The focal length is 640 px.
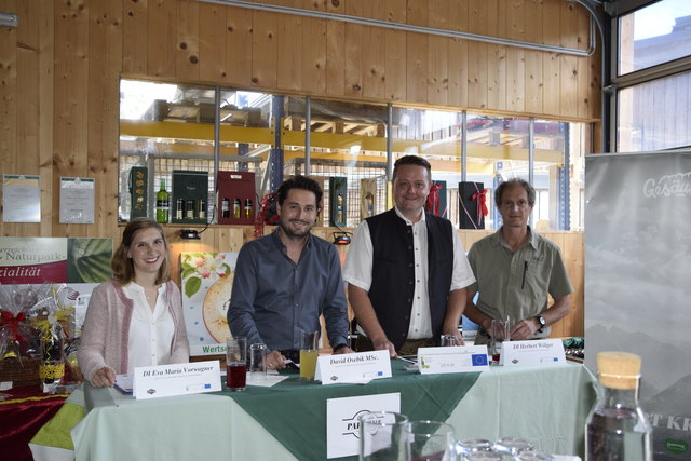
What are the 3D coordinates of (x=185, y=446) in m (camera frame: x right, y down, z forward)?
(-0.46, 0.62, 1.85)

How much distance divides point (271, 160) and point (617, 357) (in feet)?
16.5

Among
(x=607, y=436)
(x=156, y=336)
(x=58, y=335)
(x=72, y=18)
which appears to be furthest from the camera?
(x=72, y=18)

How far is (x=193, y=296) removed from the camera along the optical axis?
5.30 m

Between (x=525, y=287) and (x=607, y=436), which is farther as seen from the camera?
(x=525, y=287)

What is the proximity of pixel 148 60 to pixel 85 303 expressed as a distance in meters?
2.01

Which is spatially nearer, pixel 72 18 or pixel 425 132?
pixel 72 18

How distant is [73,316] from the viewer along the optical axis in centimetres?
457

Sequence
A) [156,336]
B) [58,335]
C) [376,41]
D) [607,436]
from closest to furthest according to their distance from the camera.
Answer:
1. [607,436]
2. [156,336]
3. [58,335]
4. [376,41]

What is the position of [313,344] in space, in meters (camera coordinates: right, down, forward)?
(-0.11, 0.39, 2.17)

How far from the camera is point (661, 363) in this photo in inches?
133

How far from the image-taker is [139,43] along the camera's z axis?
17.1 ft

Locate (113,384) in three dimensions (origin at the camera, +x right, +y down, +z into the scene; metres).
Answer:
(-0.74, 0.49, 2.04)

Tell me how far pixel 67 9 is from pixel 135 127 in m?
1.02

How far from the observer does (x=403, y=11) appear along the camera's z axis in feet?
20.0

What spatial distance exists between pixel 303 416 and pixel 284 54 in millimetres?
4277

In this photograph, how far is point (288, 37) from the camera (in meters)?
5.69

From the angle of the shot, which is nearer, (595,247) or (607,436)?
(607,436)

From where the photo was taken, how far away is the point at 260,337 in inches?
109

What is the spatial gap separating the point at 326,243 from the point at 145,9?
328 centimetres

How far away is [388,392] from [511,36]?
17.5 feet

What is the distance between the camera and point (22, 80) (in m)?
4.89

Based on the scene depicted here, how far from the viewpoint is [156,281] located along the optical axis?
106 inches
